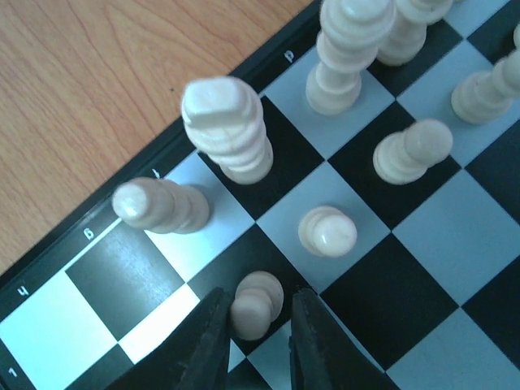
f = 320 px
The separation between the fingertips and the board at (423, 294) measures 52 millimeters.
